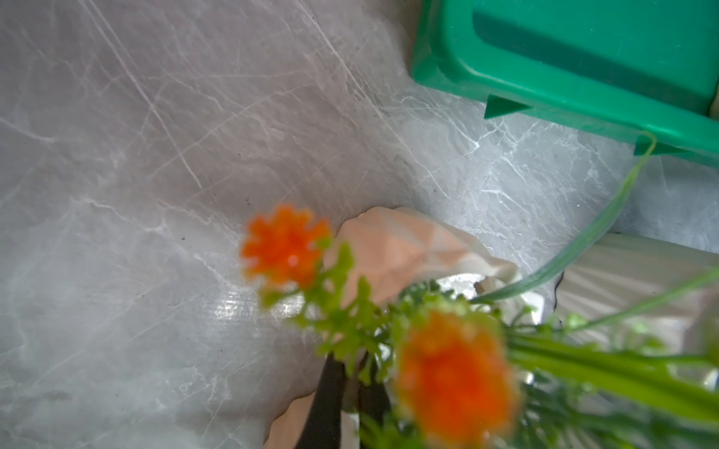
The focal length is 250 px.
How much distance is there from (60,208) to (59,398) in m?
0.104

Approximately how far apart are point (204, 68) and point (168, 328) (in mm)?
136

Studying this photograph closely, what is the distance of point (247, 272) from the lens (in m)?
0.147

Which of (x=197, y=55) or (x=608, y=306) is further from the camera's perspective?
(x=608, y=306)

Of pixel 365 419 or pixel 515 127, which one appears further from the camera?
pixel 515 127

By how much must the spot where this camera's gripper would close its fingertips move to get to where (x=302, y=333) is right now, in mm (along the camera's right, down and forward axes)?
(-33, 19, 69)

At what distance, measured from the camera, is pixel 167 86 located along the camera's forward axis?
0.409 ft

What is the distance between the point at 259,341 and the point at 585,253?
0.250 metres

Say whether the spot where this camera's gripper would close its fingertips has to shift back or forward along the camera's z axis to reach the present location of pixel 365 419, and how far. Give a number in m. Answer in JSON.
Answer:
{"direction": "back", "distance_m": 0.022}

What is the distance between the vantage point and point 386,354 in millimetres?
91

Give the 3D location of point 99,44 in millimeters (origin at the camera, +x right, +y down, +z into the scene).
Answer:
(-117, -76, 116)

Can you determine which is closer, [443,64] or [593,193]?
[443,64]

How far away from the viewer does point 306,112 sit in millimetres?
140

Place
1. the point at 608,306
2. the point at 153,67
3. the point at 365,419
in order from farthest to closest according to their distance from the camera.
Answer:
the point at 608,306
the point at 153,67
the point at 365,419

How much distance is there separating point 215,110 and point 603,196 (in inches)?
10.77

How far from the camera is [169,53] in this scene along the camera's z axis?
12.2cm

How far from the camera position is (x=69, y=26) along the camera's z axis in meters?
0.113

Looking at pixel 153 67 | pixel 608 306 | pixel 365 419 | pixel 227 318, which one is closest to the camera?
pixel 365 419

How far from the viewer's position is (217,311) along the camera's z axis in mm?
151

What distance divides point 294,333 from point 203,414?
76 mm

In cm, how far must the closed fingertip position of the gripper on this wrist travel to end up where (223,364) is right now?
10.8

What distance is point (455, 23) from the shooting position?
0.086 meters

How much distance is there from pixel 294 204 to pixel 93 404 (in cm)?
16.0

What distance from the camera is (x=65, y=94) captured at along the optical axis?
0.117 metres

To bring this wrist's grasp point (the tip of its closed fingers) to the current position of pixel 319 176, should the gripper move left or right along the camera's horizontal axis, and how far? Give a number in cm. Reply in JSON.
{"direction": "left", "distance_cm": 2.0}

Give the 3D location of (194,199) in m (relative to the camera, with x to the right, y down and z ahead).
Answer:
(-0.085, -0.011, 0.137)

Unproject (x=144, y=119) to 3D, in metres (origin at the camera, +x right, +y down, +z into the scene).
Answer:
(-0.103, -0.047, 0.125)
